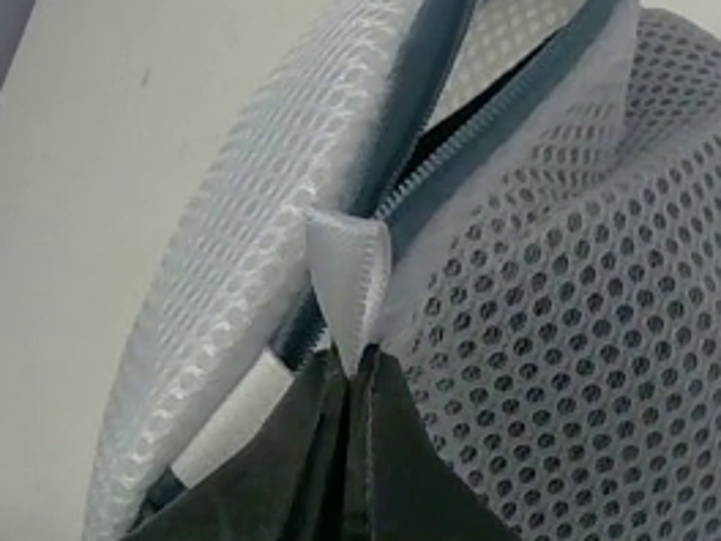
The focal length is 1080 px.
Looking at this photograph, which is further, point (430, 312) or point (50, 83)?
point (50, 83)

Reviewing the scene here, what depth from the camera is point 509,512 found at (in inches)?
6.15

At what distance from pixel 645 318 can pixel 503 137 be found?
0.036 meters

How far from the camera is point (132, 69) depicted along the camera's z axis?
2.007ft

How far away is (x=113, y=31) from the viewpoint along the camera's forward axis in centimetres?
65.0

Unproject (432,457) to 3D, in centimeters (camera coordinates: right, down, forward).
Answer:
(0.7, 1.8, 10.4)

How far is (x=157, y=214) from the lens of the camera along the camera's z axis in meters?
0.539

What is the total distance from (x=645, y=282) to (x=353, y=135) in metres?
0.048

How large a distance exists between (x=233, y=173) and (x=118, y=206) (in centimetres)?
41.0

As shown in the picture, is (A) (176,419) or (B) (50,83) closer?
(A) (176,419)

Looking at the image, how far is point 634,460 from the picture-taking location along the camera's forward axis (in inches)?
6.19

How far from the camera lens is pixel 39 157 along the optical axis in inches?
26.62

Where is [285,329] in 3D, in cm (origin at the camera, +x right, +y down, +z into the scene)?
(-1.1, 0.8, 15.3)

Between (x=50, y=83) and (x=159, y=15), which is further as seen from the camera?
(x=50, y=83)

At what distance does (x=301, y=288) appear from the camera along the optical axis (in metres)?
0.150

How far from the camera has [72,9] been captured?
2.341ft

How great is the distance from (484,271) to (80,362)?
0.435 m

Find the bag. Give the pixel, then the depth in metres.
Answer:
(700, 304), 0.158 metres
